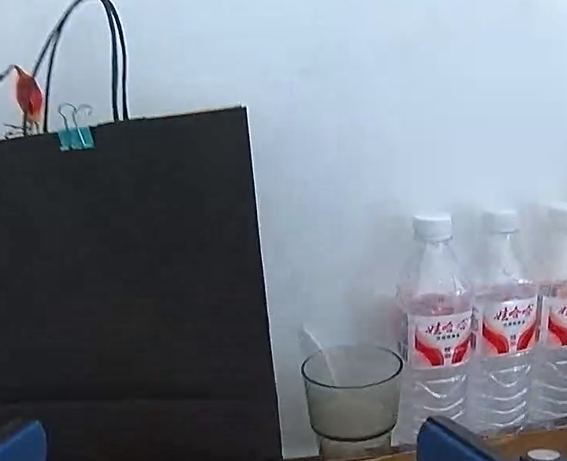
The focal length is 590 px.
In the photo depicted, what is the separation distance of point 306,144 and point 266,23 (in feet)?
0.354

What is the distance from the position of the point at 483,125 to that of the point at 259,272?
25.2 cm

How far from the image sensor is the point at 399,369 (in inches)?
18.68

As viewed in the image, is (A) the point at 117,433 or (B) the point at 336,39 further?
(B) the point at 336,39

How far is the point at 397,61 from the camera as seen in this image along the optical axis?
1.585 feet

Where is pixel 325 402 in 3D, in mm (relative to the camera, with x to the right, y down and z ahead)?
(35, 138, 464)

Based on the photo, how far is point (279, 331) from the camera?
1.722 ft

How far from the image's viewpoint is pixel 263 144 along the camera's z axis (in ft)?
1.613

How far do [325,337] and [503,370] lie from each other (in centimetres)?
16.5

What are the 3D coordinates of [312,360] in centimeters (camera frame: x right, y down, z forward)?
(2.6, 11.4, 51.2)

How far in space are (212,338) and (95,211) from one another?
11.9 cm

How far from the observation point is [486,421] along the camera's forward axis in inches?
19.40

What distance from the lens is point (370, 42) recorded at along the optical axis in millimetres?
479

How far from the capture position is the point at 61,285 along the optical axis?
0.396 meters

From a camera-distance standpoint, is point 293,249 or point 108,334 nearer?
point 108,334

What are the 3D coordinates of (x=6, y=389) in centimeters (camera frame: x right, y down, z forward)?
(-21.2, 12.0, 40.6)

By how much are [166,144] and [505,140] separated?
11.87 inches

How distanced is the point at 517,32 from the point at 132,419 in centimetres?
46.1

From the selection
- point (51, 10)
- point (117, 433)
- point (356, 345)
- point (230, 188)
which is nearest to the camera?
point (230, 188)

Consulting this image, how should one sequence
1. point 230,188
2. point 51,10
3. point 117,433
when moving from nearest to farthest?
point 230,188 < point 117,433 < point 51,10

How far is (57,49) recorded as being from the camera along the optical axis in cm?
46.1

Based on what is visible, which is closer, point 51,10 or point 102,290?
point 102,290

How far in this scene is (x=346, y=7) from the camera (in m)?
0.472
